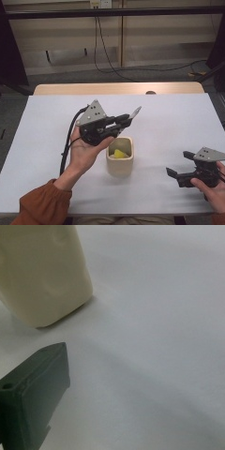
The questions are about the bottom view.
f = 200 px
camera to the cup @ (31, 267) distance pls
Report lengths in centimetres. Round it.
17
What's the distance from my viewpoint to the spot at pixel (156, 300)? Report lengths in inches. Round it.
8
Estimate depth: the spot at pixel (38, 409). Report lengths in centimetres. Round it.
7
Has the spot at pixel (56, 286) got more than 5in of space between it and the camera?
yes
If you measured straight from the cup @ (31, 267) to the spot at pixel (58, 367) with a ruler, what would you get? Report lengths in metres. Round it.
0.11
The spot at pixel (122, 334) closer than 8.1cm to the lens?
no
